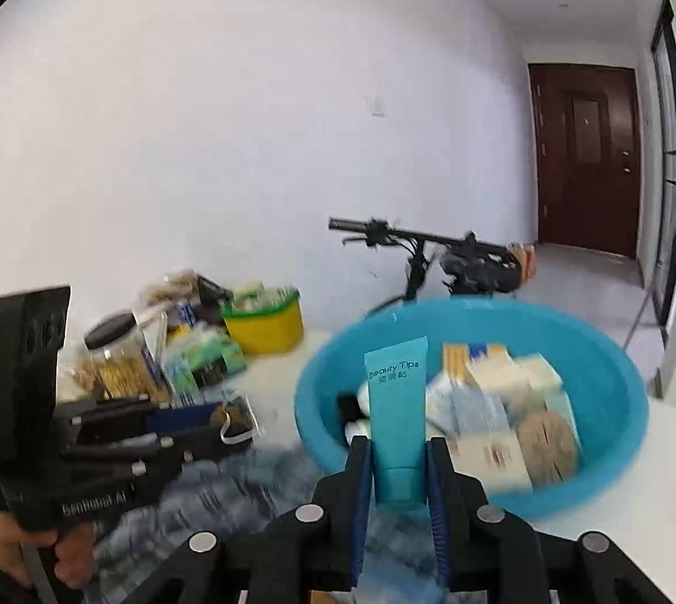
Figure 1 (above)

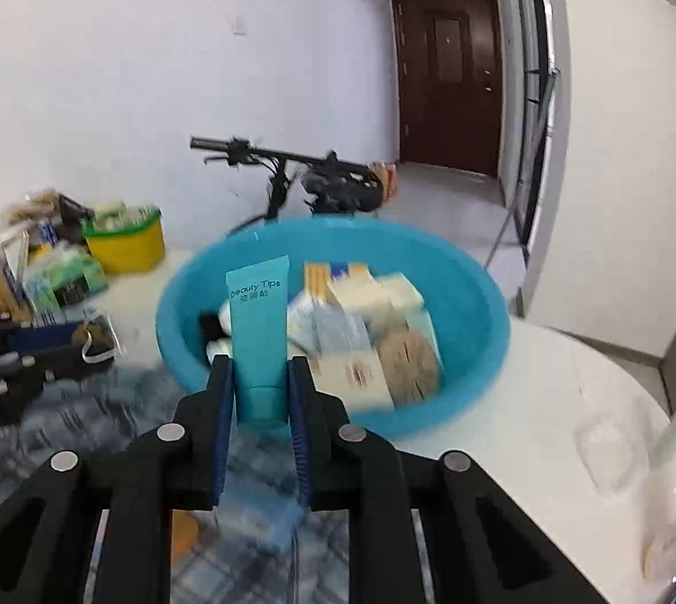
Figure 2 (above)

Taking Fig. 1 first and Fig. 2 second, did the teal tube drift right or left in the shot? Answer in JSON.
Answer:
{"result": "left"}
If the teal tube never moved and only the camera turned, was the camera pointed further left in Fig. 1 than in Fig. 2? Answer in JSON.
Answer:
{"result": "yes"}
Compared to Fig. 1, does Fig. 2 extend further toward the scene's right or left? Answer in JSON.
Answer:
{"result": "right"}
